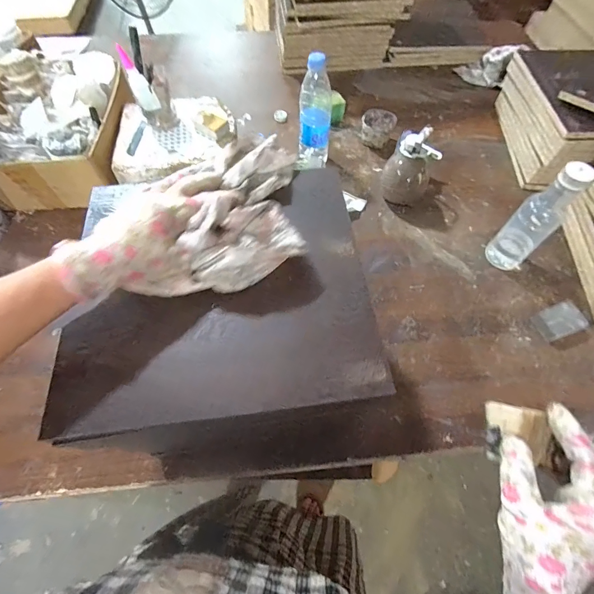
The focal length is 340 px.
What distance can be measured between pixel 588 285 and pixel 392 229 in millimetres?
362

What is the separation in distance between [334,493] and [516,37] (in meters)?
1.56

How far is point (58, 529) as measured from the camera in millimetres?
1116

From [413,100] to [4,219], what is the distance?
0.98 metres

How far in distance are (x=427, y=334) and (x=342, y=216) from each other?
0.31 m

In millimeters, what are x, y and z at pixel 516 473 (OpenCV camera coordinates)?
(170, 136, 260)

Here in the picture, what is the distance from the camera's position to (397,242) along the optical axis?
2.194ft

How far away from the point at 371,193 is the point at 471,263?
24.7 cm

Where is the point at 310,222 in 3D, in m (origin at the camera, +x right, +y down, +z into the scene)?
(0.015, -0.079, 0.361)

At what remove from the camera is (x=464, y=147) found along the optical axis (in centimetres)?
79.2

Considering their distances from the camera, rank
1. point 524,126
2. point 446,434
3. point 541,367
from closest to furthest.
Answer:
point 446,434
point 541,367
point 524,126

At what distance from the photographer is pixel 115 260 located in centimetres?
26.8

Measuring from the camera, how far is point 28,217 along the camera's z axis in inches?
27.31

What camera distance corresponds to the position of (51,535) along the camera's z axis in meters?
1.11

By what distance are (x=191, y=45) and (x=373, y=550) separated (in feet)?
5.31

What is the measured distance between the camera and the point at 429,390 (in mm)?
530

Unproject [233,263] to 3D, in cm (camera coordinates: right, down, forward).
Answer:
(-5.5, -3.0, 29.6)

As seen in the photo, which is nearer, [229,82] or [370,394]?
[370,394]

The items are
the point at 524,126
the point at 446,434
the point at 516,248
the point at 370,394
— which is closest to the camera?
the point at 370,394

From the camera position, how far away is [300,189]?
1.265ft

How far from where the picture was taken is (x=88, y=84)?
666mm

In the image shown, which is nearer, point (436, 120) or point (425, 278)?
point (425, 278)

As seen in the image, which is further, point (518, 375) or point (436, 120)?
point (436, 120)
